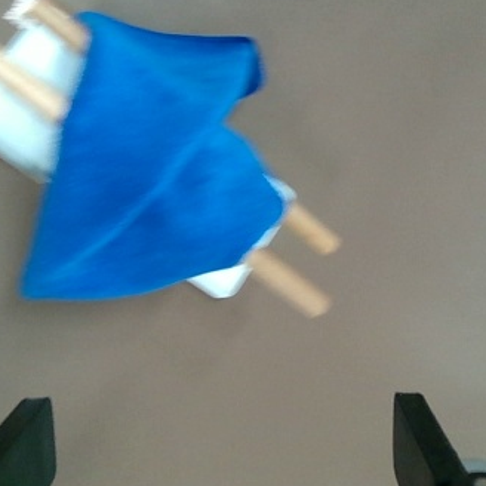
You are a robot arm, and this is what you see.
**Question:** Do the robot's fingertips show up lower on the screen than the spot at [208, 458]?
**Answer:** no

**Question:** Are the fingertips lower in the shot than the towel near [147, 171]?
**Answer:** yes

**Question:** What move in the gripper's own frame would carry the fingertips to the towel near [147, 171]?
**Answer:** 4.9 cm to the left, then 5.9 cm up, then 13.8 cm forward

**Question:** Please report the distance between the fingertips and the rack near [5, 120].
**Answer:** 30.1 cm

